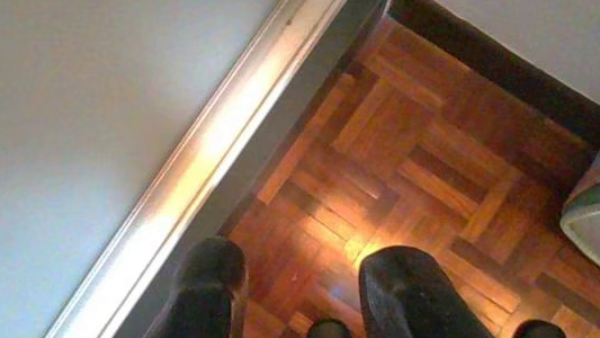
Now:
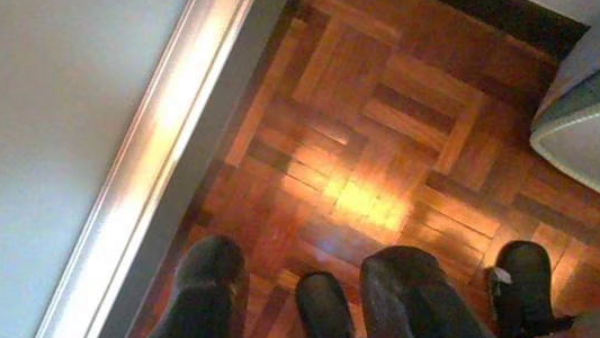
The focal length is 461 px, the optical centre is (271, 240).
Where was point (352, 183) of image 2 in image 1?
[379, 237]
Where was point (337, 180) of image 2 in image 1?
[363, 232]
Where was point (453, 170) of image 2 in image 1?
[479, 240]
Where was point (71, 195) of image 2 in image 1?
[109, 202]
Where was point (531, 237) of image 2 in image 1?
[551, 318]
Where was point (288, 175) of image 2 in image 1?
[316, 219]
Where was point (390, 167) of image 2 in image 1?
[417, 227]
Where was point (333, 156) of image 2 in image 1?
[363, 208]
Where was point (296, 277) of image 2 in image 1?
[309, 322]
